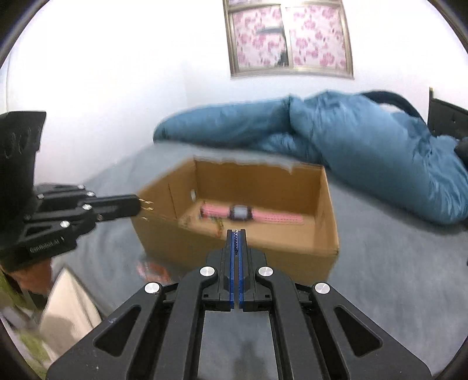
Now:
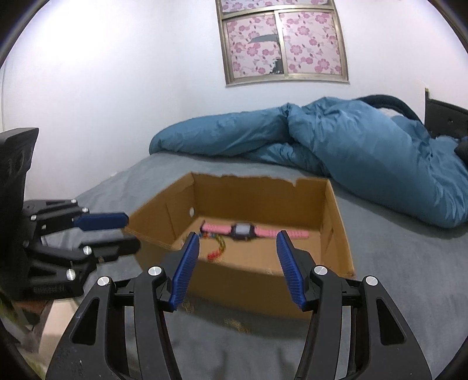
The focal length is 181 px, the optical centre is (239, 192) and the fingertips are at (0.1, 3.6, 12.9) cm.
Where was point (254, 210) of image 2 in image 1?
[252, 194]
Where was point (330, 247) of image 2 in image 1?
[321, 230]
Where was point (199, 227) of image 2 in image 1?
[200, 208]
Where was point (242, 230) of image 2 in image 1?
[240, 212]
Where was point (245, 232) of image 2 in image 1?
[242, 215]
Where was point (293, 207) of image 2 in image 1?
[289, 193]
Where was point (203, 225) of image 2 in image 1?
[203, 206]
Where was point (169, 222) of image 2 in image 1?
[171, 203]
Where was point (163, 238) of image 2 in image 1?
[165, 216]
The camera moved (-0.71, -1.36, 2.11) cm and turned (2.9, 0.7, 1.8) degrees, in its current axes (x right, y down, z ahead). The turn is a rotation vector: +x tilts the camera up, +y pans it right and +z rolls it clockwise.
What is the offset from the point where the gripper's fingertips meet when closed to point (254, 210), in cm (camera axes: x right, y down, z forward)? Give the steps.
In image 1: (252, 194)
Lens distortion: small
Without the rotation = (252, 194) rotated by (-2.9, -0.7, -1.8) degrees = (250, 203)
Disparity in y = 203 − 210 = -7 px, too small to triangulate
Depth by eye ≈ 38.4 cm
Right of the camera = (x − centre x) × depth / focal length = (254 − 239) × 38.4 / 181 = 3.2 cm
Down from the camera = (y − centre y) × depth / focal length = (210 − 192) × 38.4 / 181 = 3.8 cm
From the fingertips = (right, down, depth) − fingertips = (3.2, 3.8, 38.4) − (0.1, 3.6, 12.9) = (3.1, 0.2, 25.5) cm
Between the fingers? no
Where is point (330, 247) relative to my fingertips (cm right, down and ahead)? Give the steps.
In image 1: (321, 230)
Lens distortion: too large to triangulate
Depth by eye ≈ 22.6 cm
Right of the camera ≈ 13.1 cm
Down from the camera ≈ 7.9 cm
From the fingertips = (right, down, depth) − fingertips = (13.1, 7.9, 22.6) − (0.1, 3.6, 12.9) = (13.0, 4.3, 9.7) cm
Between the fingers? no
